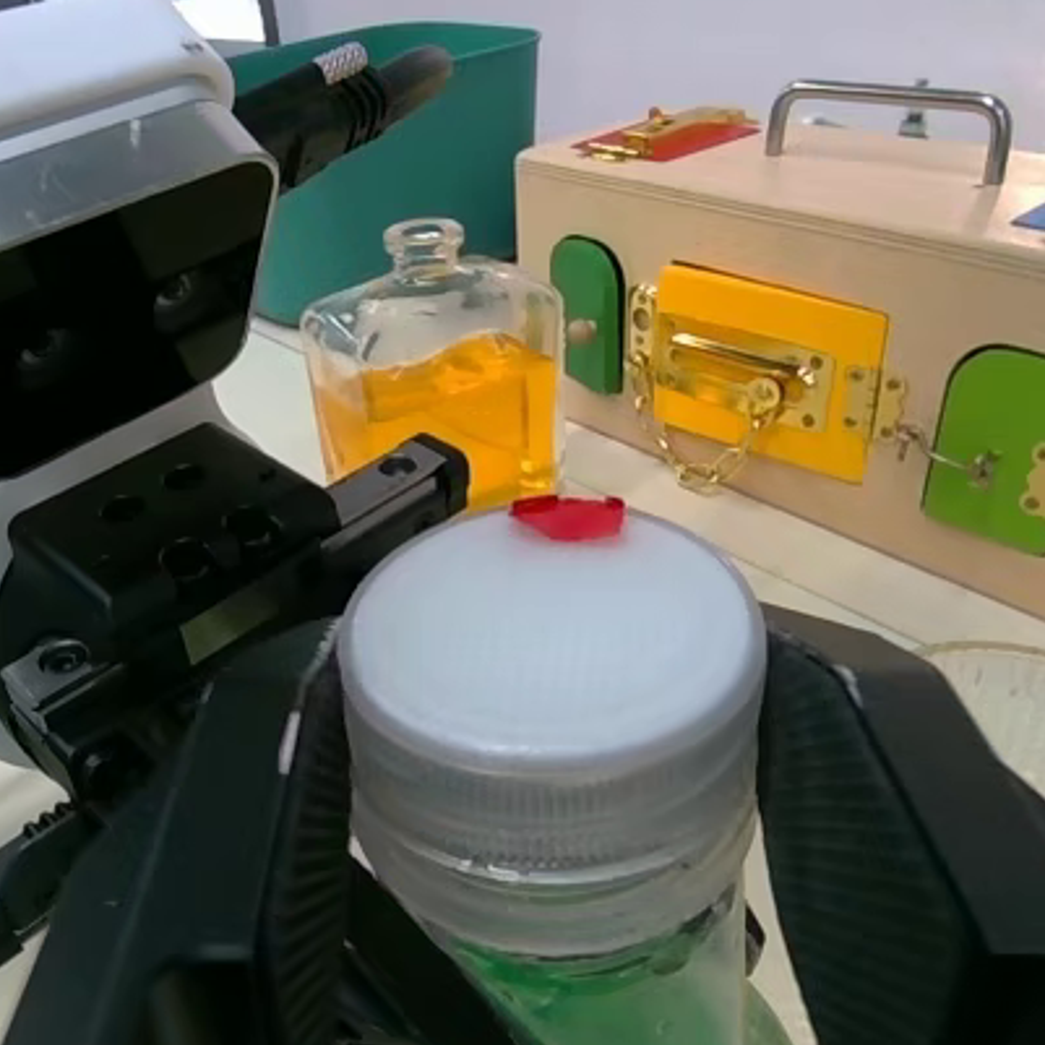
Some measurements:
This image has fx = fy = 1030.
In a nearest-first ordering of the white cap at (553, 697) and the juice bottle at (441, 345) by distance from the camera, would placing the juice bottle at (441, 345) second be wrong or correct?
Correct
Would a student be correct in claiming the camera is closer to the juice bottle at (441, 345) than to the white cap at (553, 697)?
No
